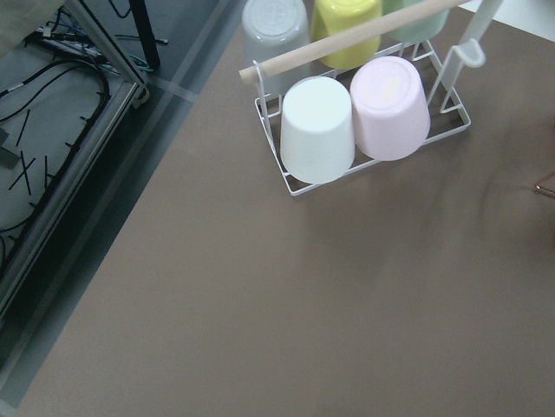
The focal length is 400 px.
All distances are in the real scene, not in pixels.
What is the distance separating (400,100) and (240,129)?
0.228 meters

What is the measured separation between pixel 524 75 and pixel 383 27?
0.877 feet

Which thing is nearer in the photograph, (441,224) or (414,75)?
(414,75)

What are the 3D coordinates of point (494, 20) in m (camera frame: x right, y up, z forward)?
(0.272, 0.239, 0.505)

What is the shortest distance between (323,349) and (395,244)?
0.142 m

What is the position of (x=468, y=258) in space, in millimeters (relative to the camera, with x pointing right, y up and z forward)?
(212, -53, 449)

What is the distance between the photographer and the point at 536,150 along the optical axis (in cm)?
46.7

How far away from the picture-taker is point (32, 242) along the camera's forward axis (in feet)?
3.608

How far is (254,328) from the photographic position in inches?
17.75

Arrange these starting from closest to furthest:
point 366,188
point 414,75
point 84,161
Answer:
point 414,75 < point 366,188 < point 84,161

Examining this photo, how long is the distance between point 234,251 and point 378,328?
0.598 feet

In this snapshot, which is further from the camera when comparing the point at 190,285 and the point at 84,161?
the point at 84,161

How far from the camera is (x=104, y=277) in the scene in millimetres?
475

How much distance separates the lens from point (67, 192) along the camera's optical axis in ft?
3.709

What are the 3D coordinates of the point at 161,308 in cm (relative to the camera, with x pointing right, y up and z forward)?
(-13.3, -11.2, 46.2)

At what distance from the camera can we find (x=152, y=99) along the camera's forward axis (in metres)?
1.253

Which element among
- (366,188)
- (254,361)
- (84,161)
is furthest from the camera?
(84,161)

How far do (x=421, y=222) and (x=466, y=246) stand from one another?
0.054m

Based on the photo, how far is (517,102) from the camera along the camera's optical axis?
1.578 ft

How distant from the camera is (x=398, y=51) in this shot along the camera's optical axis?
0.504m

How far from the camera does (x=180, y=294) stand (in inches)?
18.28

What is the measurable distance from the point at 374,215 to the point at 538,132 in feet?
0.711
